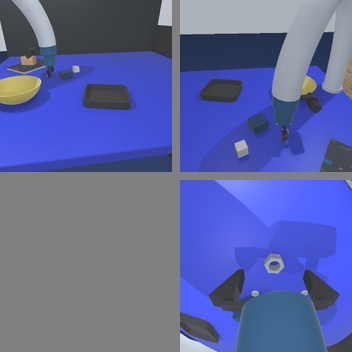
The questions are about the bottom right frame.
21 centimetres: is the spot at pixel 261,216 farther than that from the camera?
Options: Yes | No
No
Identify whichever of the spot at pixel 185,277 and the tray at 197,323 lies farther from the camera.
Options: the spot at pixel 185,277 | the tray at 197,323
the tray at 197,323
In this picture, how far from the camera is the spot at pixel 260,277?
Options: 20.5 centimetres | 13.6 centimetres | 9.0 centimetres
13.6 centimetres
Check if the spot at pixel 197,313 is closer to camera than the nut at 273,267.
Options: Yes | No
No
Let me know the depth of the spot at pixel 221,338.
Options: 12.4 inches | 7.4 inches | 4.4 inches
12.4 inches
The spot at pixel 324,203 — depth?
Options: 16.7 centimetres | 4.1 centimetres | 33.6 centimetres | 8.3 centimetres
8.3 centimetres
